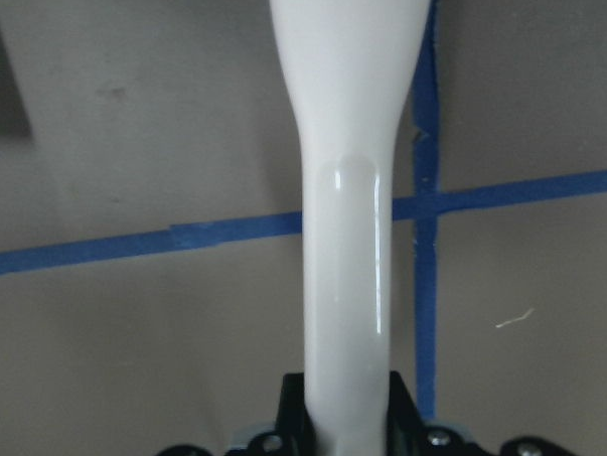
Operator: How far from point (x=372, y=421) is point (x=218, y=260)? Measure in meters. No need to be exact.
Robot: Approximately 0.09 metres
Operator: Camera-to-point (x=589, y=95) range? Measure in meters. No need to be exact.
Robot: Approximately 0.17 metres
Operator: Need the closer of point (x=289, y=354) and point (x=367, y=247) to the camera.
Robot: Point (x=367, y=247)
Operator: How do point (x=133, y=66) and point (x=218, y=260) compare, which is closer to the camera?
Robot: Point (x=133, y=66)
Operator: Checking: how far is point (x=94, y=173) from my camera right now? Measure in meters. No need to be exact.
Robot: Approximately 0.17 metres
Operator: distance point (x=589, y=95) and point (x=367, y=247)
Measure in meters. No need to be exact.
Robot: Approximately 0.12 metres
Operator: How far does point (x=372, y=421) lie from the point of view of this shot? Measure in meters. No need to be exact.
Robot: Approximately 0.13 metres
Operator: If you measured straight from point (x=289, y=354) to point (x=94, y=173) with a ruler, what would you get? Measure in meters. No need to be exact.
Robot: Approximately 0.11 metres
